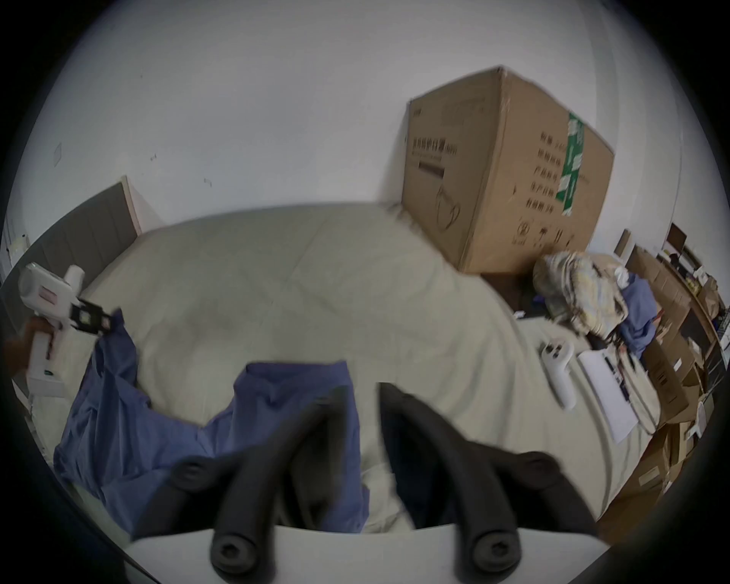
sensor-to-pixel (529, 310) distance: 45.4 centimetres
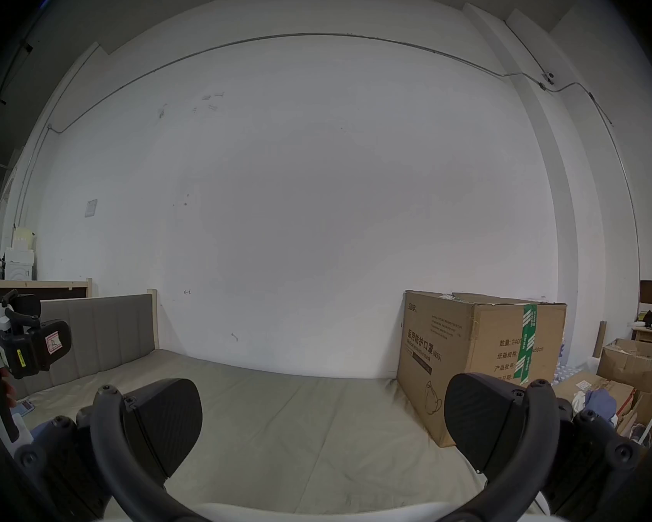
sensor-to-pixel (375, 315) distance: 116.6 centimetres
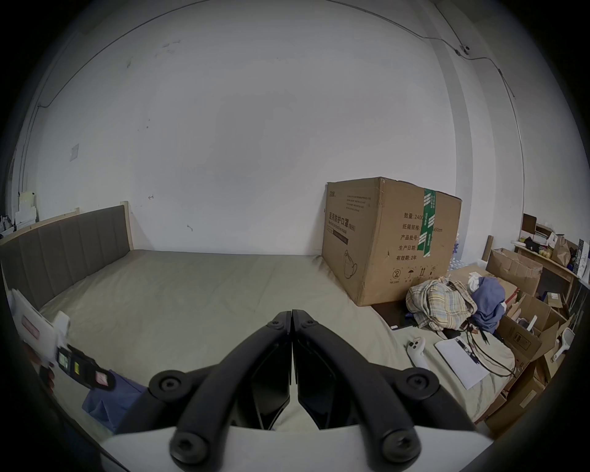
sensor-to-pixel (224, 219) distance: 112.3 centimetres
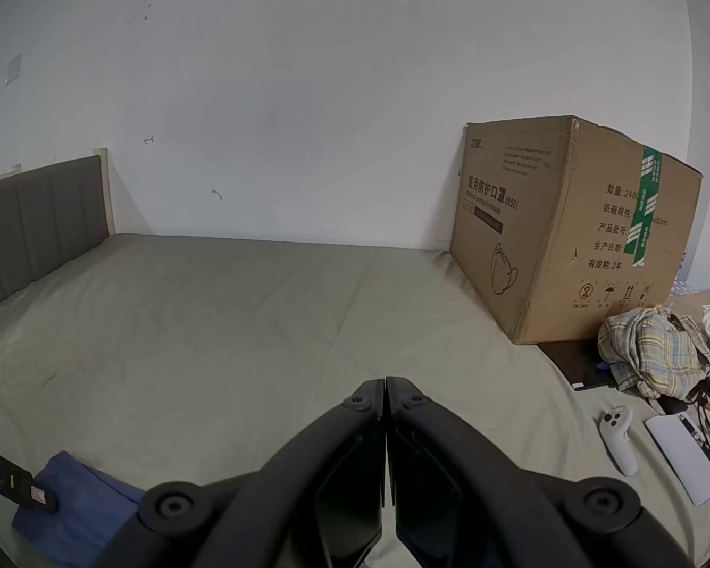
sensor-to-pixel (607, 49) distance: 73.7 centimetres
